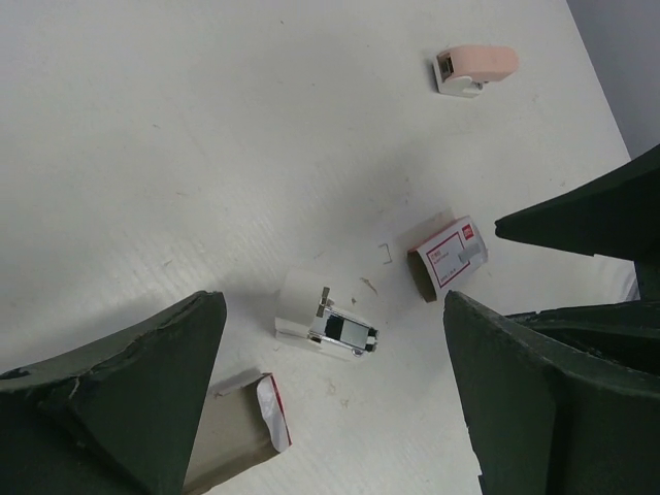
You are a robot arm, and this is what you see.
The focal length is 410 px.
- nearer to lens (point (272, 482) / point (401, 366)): Point (272, 482).
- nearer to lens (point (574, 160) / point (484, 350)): Point (484, 350).
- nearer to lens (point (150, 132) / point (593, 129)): Point (150, 132).
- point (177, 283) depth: 0.193m.
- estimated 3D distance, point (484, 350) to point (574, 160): 0.433m.
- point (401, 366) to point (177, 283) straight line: 0.151m.
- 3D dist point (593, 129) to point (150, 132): 0.515m.
